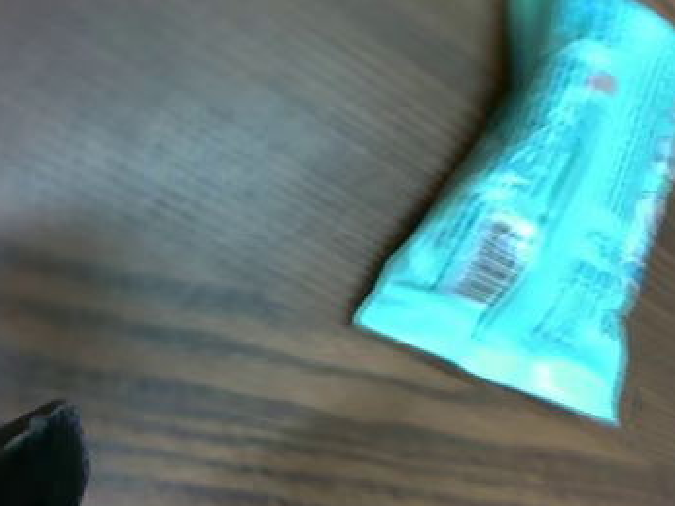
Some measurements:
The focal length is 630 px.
Do I correct left or right to get aligned with the teal pouch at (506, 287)?
Right.
Please estimate how far the teal pouch lies ahead of the gripper tips along its pointing axis.
~2.9in.
